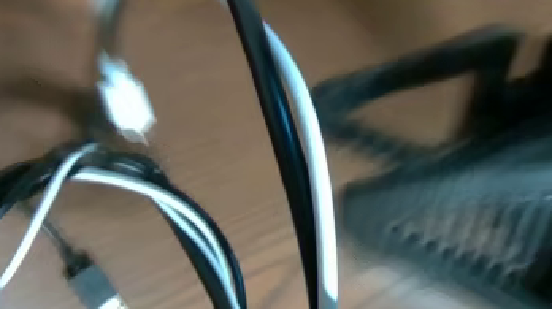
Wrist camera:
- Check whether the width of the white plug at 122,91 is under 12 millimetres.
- Nope
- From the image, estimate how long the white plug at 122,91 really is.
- Looks like 47 millimetres.
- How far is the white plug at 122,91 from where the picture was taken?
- Maybe 268 millimetres.
